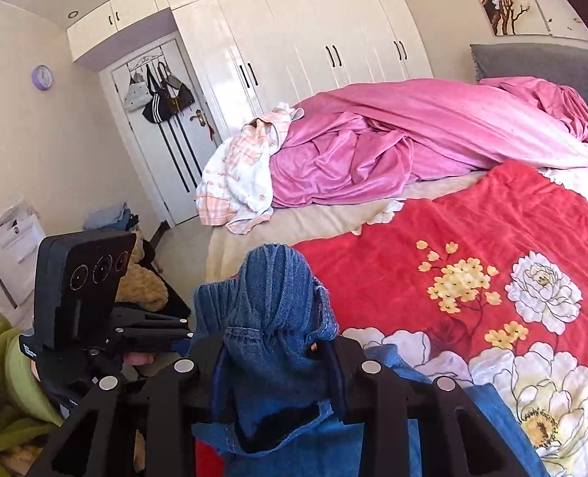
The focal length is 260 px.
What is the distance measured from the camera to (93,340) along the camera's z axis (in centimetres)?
13.4

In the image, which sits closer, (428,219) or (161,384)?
(161,384)

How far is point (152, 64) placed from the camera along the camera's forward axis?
1.922 meters

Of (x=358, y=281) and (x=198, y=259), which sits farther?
(x=198, y=259)

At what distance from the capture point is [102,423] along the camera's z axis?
0.130ft

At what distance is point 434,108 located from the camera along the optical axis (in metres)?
0.510

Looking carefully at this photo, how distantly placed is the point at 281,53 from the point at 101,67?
6.290ft

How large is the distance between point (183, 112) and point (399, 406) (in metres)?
2.860

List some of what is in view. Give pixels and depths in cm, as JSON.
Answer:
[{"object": "blanket", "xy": [489, 251], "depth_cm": 26.1}, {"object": "pants", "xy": [275, 314], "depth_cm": 9.1}, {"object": "checked white cloth", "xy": [238, 175], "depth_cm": 65.8}, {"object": "pink duvet", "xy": [405, 146], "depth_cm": 56.2}]

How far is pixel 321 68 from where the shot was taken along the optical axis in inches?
74.58

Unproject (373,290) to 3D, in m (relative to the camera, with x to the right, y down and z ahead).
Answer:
(0.096, 0.062, 0.295)

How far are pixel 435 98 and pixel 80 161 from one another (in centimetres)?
217.2

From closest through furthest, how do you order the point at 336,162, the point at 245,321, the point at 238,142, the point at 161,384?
the point at 161,384 < the point at 245,321 < the point at 336,162 < the point at 238,142

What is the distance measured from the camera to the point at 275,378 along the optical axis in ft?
0.284

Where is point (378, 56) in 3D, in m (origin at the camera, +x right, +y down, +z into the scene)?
(0.837, -1.765, 1.925)

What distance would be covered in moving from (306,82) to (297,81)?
0.077 meters

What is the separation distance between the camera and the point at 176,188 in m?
2.595

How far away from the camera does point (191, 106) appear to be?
7.452 ft
